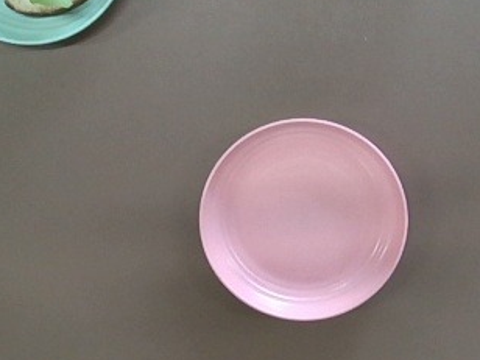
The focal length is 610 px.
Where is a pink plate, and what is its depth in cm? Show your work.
Location: (303, 203)
Opposite edges: (231, 147), (376, 292)
Apparent span = √((376 − 231)² + (292 − 147)²) = 205 px
Actual span ≈ 19.8 cm
Depth = focal length × actual span ÷ apparent span = 610 × 19.8 ÷ 205 = 58.9 cm
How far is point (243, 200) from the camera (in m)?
0.596
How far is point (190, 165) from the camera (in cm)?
59.4
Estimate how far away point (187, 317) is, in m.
0.619
